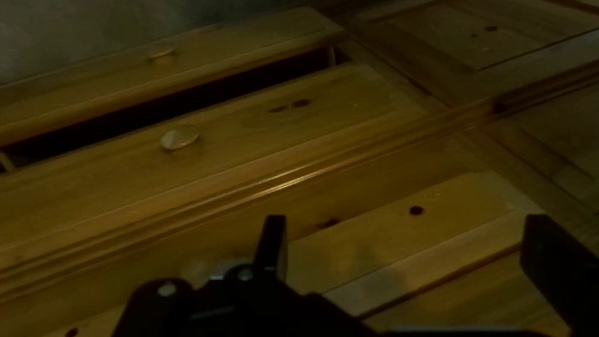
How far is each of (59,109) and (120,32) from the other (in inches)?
11.94

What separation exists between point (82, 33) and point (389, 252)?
2.440 ft

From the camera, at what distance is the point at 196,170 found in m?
0.470

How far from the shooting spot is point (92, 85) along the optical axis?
2.099 feet

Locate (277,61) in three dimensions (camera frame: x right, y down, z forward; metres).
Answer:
(-0.031, -0.154, 0.637)

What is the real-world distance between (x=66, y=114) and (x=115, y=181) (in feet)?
0.546

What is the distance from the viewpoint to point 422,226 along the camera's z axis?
1.148ft

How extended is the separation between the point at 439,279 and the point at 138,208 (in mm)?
291

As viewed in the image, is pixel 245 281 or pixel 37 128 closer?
pixel 245 281

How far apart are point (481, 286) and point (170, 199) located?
29.4 cm

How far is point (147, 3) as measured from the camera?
32.72 inches

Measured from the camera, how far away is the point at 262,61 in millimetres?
631

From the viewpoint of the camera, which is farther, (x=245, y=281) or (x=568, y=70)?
(x=568, y=70)

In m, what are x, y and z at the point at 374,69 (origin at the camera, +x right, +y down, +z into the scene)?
(0.103, -0.136, 0.601)

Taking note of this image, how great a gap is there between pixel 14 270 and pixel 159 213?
130 mm

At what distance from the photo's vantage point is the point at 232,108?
0.573m

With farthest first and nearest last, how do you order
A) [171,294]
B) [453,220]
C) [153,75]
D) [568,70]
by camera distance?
[153,75] → [568,70] → [453,220] → [171,294]

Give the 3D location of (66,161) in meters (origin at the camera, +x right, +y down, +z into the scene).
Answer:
(-0.275, -0.008, 0.536)

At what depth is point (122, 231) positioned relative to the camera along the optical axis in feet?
1.349

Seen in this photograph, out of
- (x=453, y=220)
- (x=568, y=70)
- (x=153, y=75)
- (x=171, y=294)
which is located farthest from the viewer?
(x=153, y=75)

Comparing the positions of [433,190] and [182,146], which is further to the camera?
[182,146]

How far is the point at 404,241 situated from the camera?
0.341 m

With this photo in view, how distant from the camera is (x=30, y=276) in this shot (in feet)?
1.299
